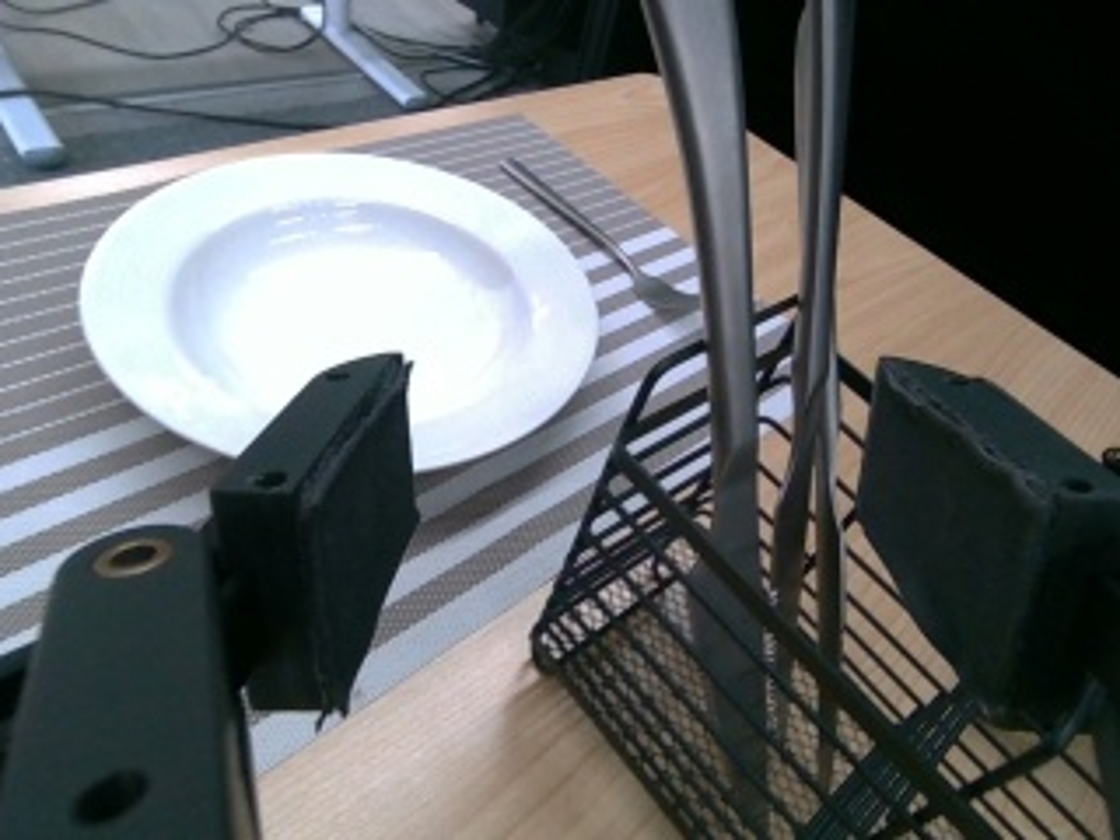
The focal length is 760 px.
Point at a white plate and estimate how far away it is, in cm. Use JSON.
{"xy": [295, 264], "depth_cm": 36.4}
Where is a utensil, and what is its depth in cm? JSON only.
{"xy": [656, 292], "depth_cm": 43.4}
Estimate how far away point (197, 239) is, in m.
0.335
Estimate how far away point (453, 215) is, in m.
0.390
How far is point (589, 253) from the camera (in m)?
0.447
